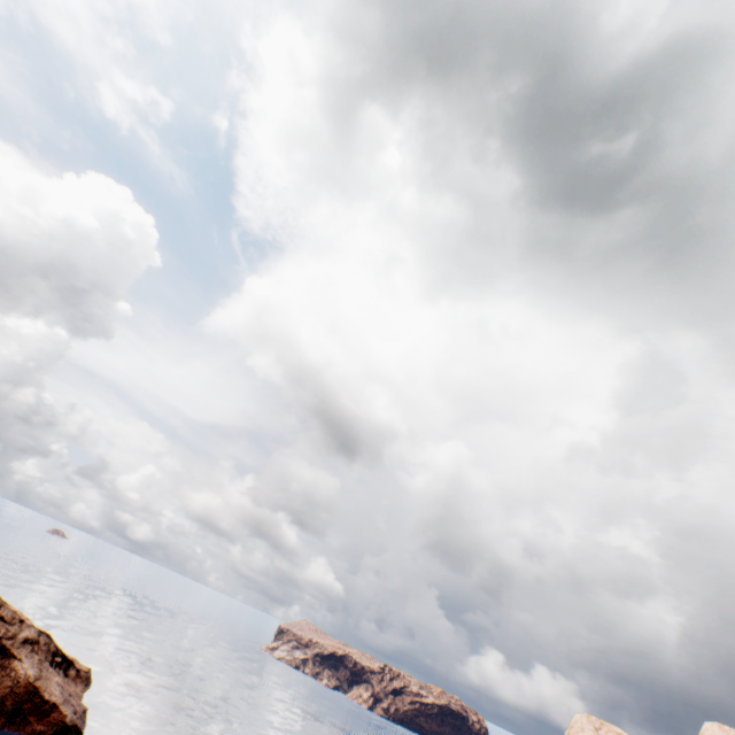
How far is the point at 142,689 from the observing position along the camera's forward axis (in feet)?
222

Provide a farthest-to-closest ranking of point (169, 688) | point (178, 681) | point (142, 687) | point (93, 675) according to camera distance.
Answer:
point (178, 681) → point (169, 688) → point (142, 687) → point (93, 675)

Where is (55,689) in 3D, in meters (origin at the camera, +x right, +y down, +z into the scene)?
(-39.51, 40.81, 46.56)

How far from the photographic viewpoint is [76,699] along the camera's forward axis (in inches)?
2008

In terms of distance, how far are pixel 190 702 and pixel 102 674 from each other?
17.3 m

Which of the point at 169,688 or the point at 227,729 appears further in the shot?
the point at 169,688

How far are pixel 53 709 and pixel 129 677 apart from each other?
3247 centimetres

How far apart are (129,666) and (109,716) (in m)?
26.3

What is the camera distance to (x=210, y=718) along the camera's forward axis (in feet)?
225

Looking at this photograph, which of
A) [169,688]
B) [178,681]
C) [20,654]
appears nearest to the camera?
[20,654]

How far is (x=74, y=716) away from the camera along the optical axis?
46.1m

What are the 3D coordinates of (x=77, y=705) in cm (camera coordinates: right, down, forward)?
(-3943, 4599, 4997)

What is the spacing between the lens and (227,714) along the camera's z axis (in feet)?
243

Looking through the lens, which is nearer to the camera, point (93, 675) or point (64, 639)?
point (93, 675)

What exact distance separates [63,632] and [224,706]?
37.3 meters

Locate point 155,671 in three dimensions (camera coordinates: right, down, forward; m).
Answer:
(-45.73, 65.56, 79.31)

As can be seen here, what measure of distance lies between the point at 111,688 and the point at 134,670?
14.7 m

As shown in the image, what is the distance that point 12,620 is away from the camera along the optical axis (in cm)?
4794

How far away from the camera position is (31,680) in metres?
44.6

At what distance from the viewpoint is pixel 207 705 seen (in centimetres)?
7388

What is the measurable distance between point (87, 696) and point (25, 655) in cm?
1730

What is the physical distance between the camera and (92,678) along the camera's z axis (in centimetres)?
6297

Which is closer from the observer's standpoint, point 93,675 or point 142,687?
point 93,675
